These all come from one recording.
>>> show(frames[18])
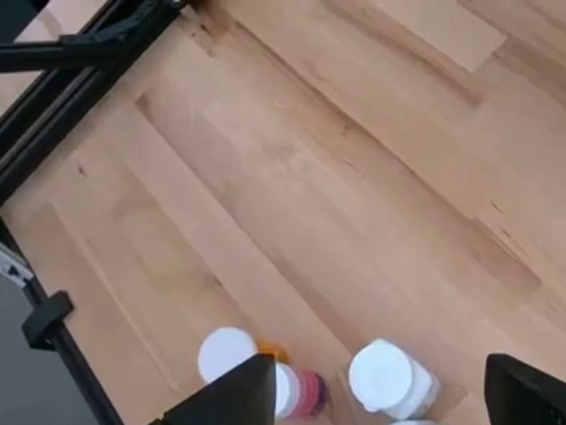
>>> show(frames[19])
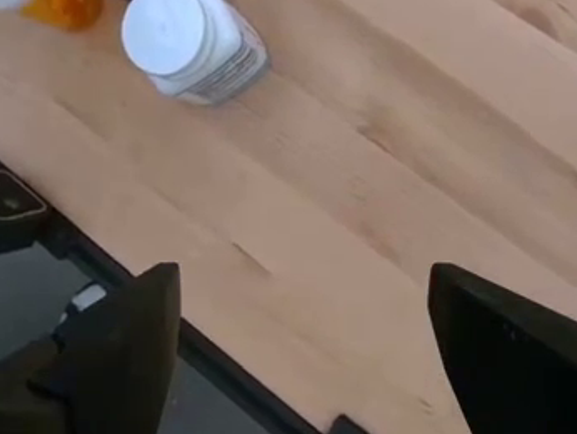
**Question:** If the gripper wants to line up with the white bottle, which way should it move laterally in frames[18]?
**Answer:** right

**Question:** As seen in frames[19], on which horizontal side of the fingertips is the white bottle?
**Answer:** left

